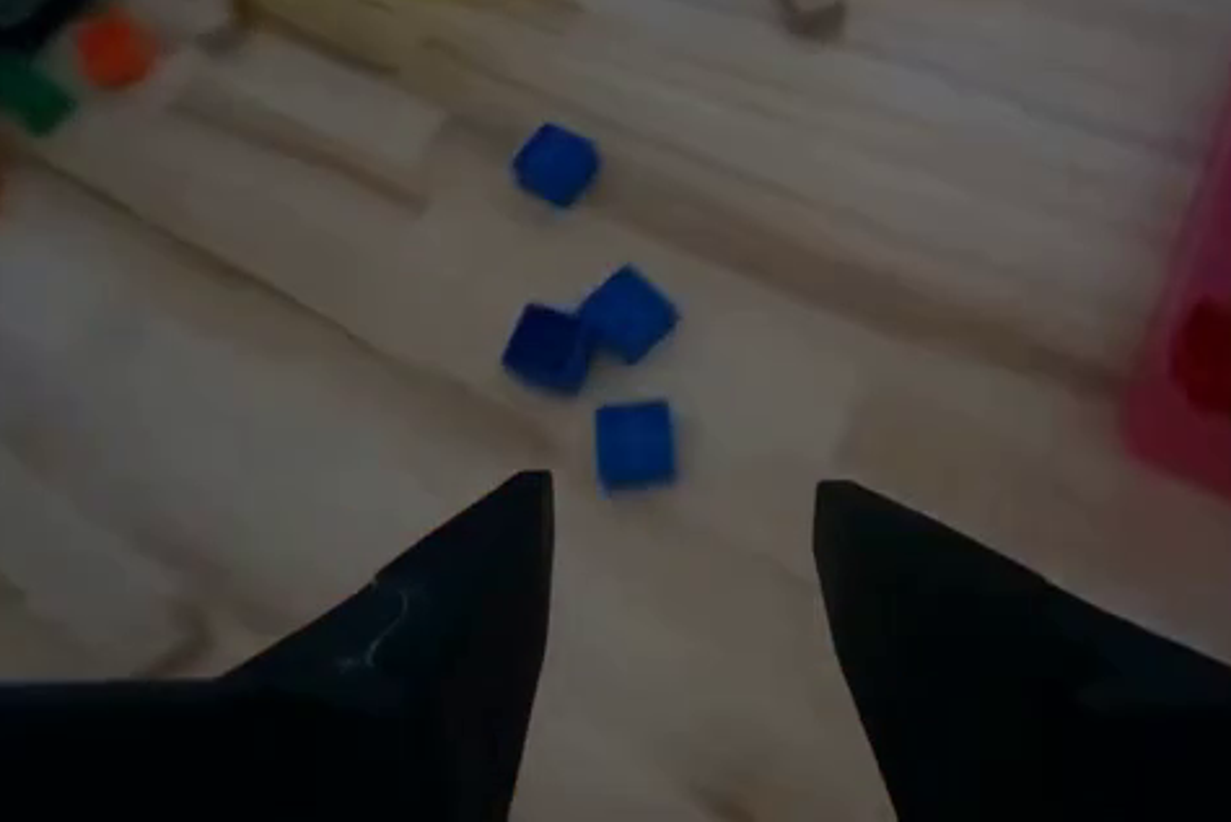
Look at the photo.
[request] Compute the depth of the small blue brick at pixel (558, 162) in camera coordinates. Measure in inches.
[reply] Roughly 16.4 inches.
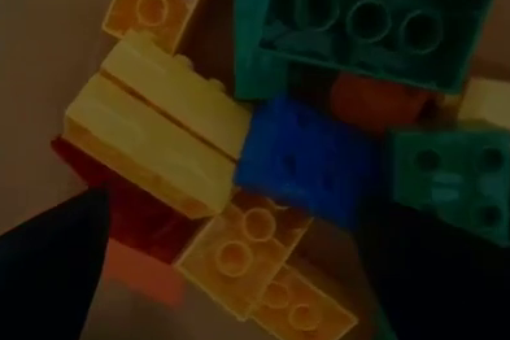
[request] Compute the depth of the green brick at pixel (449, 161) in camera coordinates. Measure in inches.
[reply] Roughly 5.1 inches.
